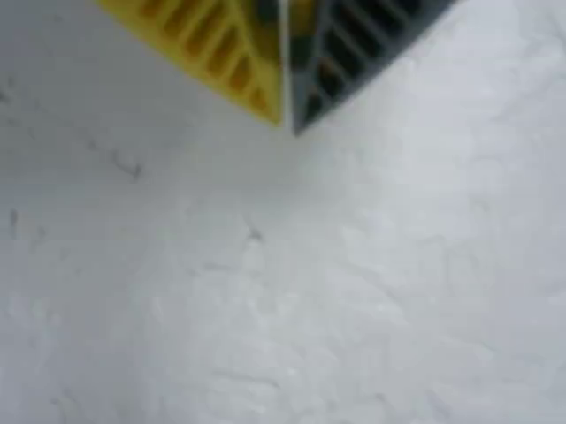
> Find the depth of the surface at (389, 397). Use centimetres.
About 14.5 cm
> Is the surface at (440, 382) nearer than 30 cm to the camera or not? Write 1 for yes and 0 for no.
1
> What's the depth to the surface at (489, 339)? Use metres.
About 0.147 m
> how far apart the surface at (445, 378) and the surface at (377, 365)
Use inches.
About 1.0 in
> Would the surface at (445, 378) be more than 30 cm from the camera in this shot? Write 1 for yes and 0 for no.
0
